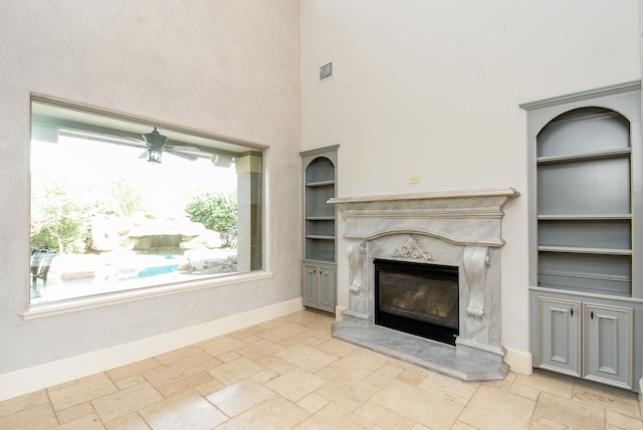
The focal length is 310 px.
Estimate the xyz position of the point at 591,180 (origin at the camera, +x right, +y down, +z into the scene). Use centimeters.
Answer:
(226, -29, 259)

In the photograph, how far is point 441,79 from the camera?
3.23 metres

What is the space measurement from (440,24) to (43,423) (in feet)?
15.6

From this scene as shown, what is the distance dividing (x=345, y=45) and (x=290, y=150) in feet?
5.12

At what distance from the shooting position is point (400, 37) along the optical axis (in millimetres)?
3557

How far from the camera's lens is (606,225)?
2547mm

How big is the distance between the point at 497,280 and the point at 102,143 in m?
3.98

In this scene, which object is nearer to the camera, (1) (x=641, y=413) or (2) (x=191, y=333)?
(1) (x=641, y=413)

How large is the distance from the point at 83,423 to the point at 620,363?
12.7 feet

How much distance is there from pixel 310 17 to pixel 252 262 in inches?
144

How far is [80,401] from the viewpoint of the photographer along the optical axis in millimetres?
2322

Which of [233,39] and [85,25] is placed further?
[233,39]

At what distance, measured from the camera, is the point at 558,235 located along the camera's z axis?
108 inches

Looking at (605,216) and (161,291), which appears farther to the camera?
(161,291)

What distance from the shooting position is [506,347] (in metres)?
2.82

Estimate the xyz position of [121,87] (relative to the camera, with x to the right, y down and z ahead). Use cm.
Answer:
(-188, -119, 290)

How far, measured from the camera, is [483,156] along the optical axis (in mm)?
2955

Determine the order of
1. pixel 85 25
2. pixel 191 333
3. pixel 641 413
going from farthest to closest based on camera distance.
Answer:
pixel 191 333 > pixel 85 25 > pixel 641 413

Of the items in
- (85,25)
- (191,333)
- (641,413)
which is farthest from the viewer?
(191,333)

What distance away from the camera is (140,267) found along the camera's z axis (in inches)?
127

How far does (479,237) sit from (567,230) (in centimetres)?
71

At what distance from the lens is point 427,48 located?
3.33m

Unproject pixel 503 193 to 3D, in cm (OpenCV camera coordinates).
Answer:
(155, -18, 263)
